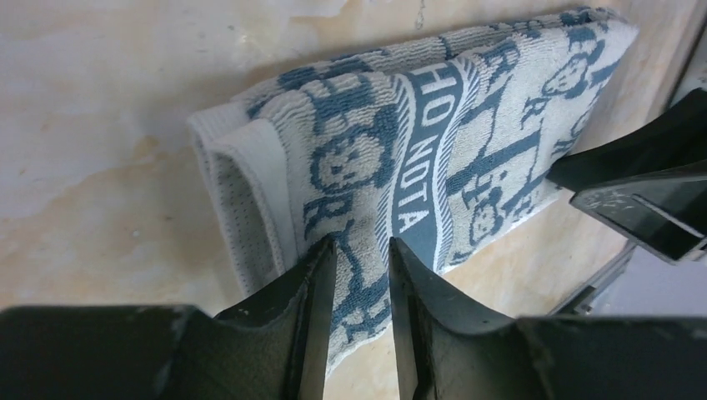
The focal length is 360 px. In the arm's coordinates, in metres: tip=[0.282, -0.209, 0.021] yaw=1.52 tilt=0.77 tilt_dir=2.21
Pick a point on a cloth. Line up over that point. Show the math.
Cloth: pixel (398, 141)
Spot straight below the gripper: (359, 246)
Error right in the picture ≈ 0.011 m
Error up in the picture ≈ 0.045 m
Picture right, in the arm's axes = (cos(yaw), sin(yaw)) = (cos(1.52), sin(1.52)) = (0.051, 0.999)
Picture up, in the arm's axes = (-sin(yaw), cos(yaw)) = (-0.999, 0.051)
Move = error right × picture right + error up × picture up = 0.011 × (0.051, 0.999) + 0.045 × (-0.999, 0.051) = (-0.044, 0.013) m
Target = tip + move = (0.282, -0.209) + (-0.044, 0.013) = (0.238, -0.196) m
Length of the move = √((-0.044)² + 0.013²) = 0.046 m
Lined up to begin with (within 0.02 m)? 0.046 ≥ 0.02, so no
